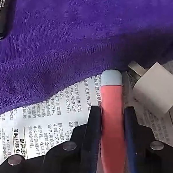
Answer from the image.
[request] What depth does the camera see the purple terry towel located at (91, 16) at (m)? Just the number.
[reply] 0.162
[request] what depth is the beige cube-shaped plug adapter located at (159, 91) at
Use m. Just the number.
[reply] 0.106
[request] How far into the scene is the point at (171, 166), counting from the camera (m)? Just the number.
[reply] 0.064
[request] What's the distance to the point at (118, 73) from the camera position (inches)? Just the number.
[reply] 5.2
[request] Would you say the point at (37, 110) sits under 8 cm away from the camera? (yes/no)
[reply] no
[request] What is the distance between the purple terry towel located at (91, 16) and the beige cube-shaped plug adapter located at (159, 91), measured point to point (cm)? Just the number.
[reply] 9.9
